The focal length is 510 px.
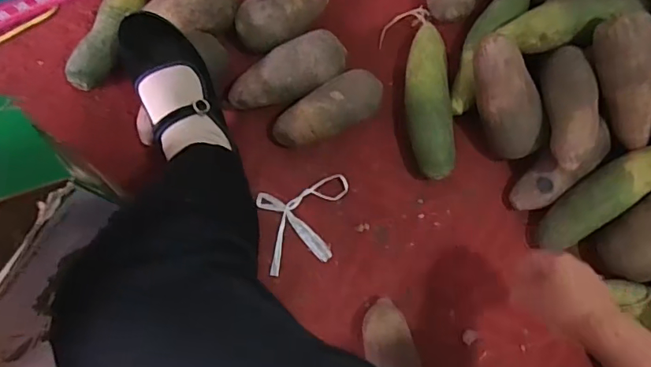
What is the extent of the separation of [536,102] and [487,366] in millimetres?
337

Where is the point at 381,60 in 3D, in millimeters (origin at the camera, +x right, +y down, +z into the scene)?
(82, -178, 734)

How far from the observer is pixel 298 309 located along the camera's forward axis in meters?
0.65

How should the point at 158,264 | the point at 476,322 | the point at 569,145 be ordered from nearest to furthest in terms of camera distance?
the point at 158,264 → the point at 569,145 → the point at 476,322

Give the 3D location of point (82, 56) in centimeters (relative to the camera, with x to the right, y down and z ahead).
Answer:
(-33.0, -17.2, 68.4)

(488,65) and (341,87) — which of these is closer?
(488,65)

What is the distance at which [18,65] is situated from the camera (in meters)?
0.73

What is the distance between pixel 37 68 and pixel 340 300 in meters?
0.55

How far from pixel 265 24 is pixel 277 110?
4.58 inches

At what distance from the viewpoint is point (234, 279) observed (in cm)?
31.3

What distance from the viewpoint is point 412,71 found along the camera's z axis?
679 millimetres

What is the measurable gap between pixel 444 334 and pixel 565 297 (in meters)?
0.23

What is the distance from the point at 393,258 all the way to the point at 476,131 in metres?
0.22

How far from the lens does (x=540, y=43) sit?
63.7cm

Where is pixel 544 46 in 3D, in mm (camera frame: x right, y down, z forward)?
(277, -172, 641)

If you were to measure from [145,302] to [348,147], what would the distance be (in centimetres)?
45.5

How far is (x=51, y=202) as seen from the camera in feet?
0.78

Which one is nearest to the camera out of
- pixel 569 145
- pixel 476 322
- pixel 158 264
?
pixel 158 264

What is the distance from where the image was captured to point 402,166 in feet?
2.29

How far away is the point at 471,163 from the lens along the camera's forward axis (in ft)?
2.29

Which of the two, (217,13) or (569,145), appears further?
(217,13)

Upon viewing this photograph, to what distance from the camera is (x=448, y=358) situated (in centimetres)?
64.1

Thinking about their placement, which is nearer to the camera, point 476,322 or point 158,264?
point 158,264
